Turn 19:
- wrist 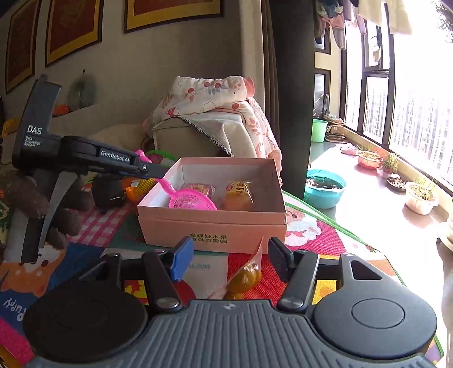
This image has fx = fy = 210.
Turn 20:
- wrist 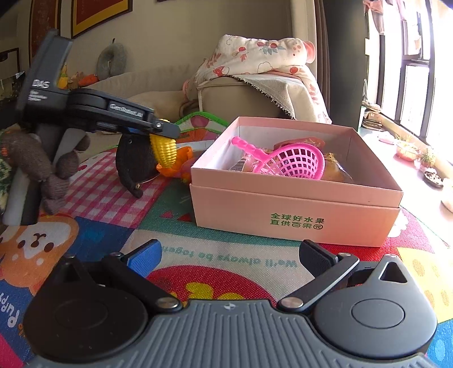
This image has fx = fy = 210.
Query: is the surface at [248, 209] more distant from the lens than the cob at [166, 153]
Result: no
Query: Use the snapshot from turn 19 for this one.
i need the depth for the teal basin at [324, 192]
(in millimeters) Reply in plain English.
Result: The camera sees the teal basin at [324, 192] at a depth of 1242 mm.
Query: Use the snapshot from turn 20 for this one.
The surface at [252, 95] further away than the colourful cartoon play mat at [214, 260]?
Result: yes
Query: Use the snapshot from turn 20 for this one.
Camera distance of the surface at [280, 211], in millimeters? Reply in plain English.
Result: From where the picture was taken, the surface at [280, 211] is about 180 mm away.
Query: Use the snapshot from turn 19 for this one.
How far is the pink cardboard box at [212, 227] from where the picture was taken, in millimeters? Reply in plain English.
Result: Along the camera's viewing axis, the pink cardboard box at [212, 227] is 263 mm out.
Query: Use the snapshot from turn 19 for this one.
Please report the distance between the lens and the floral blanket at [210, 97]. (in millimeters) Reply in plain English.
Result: The floral blanket at [210, 97] is at a depth of 571 mm.
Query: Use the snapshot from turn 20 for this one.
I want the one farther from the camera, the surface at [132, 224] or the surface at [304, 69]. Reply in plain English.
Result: As for the surface at [132, 224] and the surface at [304, 69], the farther away is the surface at [304, 69].
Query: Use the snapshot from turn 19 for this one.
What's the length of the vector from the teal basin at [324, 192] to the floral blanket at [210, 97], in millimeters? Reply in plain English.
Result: The estimated distance from the floral blanket at [210, 97] to the teal basin at [324, 192] is 979 mm.
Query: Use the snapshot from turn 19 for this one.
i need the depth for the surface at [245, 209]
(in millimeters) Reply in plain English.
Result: The surface at [245, 209] has a depth from the camera of 338 mm.
